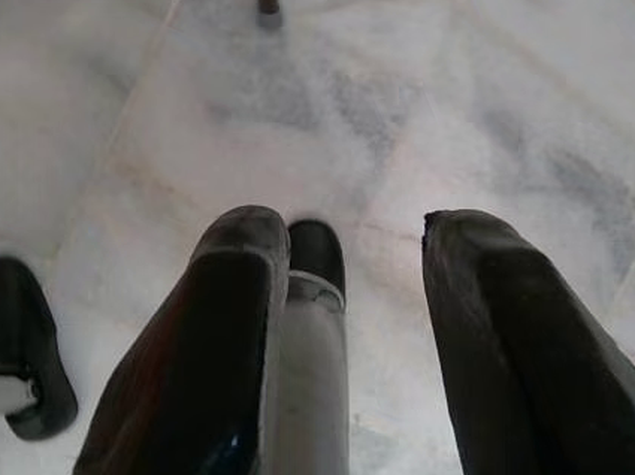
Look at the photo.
depth from camera for point <60, 79>
Answer in a sentence. The depth of point <60, 79> is 63.0 cm.
Estimate the camera's range to point <398, 289>. Answer in a sentence. Looking through the camera, point <398, 289> is about 65.2 cm away.
Check: point <129, 320> nearer than 46 cm to camera? (yes/no) no
how far away is point <419, 11> from the camera in this shot
Answer in a sentence. Judging by eye, point <419, 11> is 61.8 cm from the camera.
